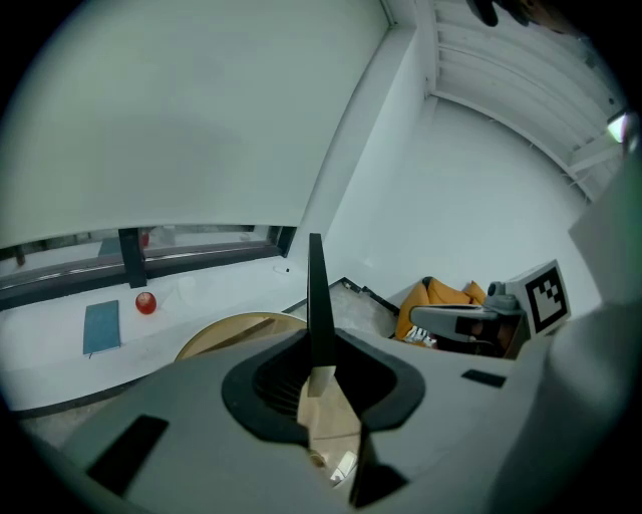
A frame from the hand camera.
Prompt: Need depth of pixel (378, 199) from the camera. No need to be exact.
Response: It's 5 ft away.

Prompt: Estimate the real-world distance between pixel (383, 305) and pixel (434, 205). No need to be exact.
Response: That's roughly 4 ft.

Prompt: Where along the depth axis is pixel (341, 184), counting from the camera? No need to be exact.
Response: Maybe 3 ft.

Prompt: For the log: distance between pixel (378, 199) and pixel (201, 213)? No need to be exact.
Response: I get 5 ft.

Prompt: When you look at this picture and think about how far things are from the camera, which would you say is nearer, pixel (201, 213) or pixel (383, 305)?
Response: Pixel (201, 213) is closer.

